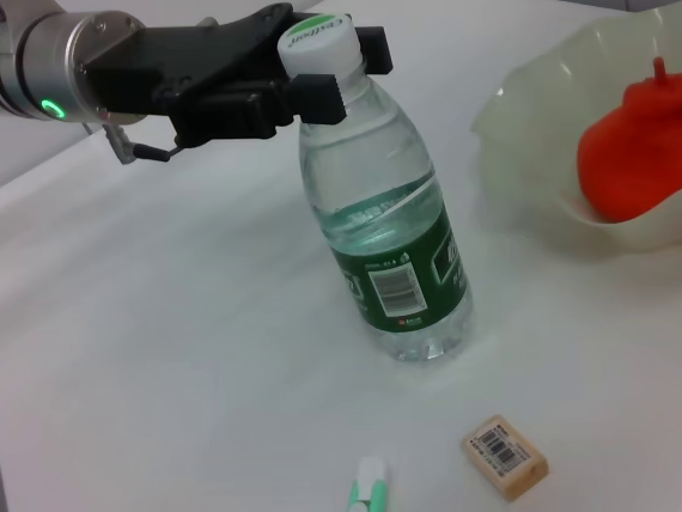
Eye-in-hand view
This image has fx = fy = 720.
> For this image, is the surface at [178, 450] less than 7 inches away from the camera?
no
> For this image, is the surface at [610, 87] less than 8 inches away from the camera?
no
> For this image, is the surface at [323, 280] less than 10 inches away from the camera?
no
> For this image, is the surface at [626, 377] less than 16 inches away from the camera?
yes
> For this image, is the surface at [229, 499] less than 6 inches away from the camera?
no
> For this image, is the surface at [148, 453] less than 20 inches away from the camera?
yes
